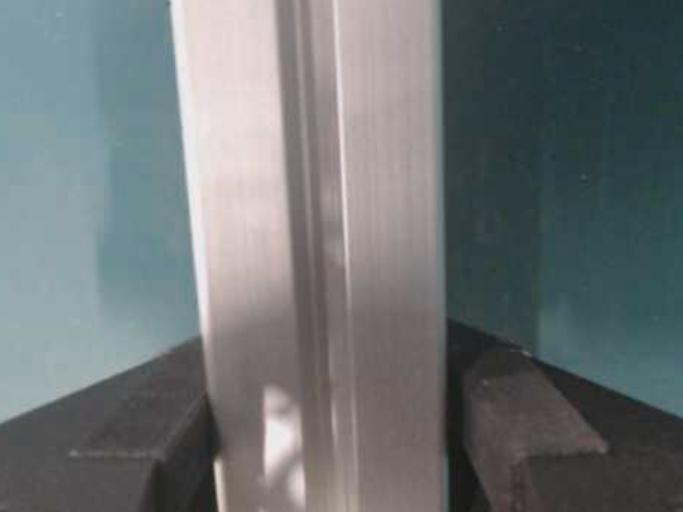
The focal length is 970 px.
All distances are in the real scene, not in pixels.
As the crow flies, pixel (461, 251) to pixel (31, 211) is eight centimetres.
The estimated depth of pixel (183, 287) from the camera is seventeen centimetres.
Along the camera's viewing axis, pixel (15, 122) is sixteen centimetres out.
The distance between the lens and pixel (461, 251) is seventeen centimetres.
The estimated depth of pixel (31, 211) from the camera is seventeen centimetres.
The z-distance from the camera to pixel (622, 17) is sixteen centimetres.
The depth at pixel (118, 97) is sixteen centimetres.
